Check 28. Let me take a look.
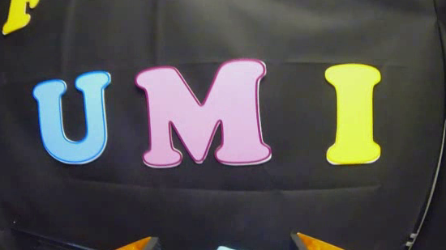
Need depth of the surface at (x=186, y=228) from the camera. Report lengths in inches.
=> 29.2in.
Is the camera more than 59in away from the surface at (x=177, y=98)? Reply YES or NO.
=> NO.
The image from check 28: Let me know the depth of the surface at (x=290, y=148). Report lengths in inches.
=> 27.7in.
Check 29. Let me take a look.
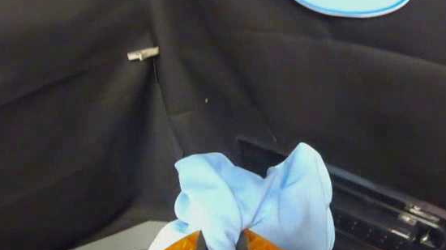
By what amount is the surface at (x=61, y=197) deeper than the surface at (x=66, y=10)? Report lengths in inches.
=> 12.2in.
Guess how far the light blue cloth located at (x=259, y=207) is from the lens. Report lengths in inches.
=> 5.9in.
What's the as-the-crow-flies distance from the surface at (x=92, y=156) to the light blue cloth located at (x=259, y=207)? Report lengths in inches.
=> 39.2in.
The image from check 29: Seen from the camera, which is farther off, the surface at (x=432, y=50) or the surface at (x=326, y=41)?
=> The surface at (x=326, y=41).
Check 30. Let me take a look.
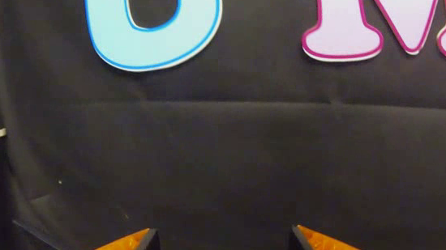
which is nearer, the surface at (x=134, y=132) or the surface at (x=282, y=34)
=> The surface at (x=282, y=34).
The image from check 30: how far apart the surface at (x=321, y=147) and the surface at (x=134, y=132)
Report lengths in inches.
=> 14.9in.
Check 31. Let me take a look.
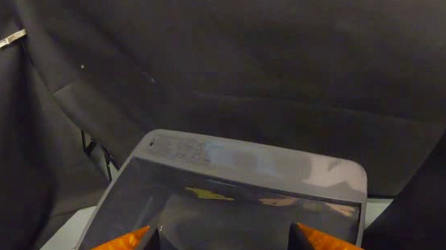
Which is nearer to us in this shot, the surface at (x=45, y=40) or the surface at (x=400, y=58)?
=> The surface at (x=400, y=58).
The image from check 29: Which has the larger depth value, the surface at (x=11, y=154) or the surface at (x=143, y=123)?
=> The surface at (x=143, y=123).
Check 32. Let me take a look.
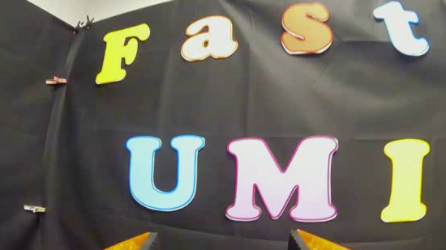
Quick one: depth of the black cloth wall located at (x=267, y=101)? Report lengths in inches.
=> 30.6in.
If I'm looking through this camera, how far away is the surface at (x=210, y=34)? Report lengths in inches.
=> 36.3in.
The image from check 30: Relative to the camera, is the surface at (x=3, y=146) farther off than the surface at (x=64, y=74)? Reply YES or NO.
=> YES.
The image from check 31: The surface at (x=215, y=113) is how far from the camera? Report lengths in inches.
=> 22.6in.
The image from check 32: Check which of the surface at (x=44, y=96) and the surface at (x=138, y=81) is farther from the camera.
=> The surface at (x=44, y=96).
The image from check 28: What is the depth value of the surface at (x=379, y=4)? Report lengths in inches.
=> 26.6in.
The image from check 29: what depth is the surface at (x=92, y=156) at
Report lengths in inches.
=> 38.5in.
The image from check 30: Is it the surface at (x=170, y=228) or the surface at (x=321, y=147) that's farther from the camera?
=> The surface at (x=170, y=228).
